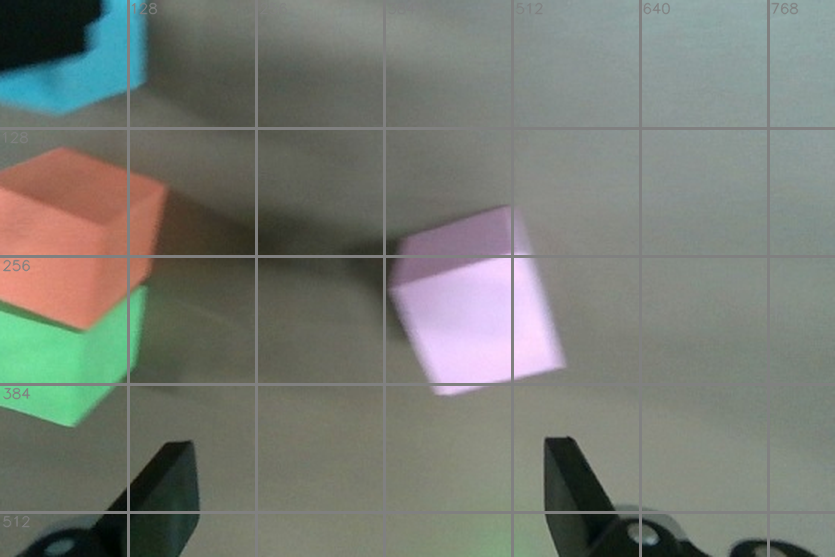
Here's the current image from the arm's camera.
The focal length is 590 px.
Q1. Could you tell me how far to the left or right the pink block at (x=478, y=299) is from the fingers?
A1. Right 41 mm

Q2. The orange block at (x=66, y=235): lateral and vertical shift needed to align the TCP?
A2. Left 141 mm, then up 46 mm

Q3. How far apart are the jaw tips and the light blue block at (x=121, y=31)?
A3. 218 mm

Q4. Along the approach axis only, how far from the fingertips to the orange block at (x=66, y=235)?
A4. 103 mm

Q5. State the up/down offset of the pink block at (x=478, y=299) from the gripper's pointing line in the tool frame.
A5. Up 18 mm

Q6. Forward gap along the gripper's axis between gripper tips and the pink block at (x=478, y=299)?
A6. 98 mm

